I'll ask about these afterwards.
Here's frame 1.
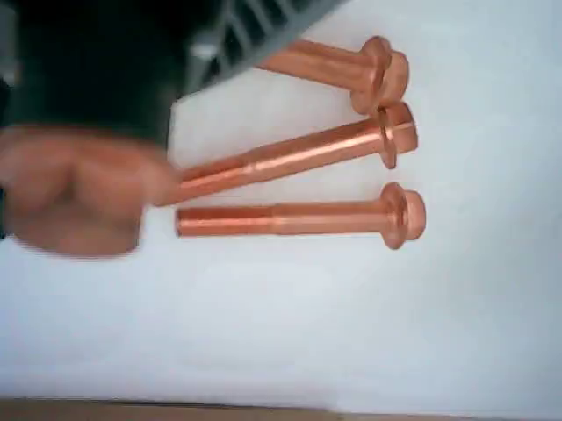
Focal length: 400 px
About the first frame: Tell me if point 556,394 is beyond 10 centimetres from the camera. yep
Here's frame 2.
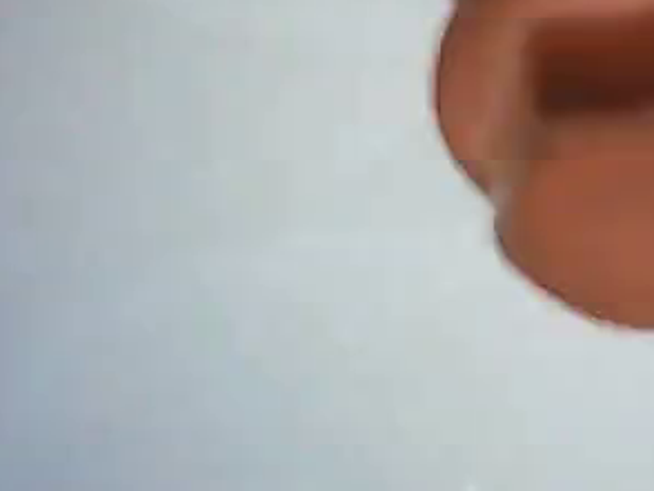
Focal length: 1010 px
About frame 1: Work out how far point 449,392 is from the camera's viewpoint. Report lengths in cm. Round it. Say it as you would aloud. seventeen centimetres
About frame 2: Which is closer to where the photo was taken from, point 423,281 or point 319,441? point 423,281
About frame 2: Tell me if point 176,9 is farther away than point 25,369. nope
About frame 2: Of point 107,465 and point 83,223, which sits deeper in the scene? point 107,465
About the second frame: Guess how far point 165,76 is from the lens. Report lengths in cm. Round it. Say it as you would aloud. fifteen centimetres
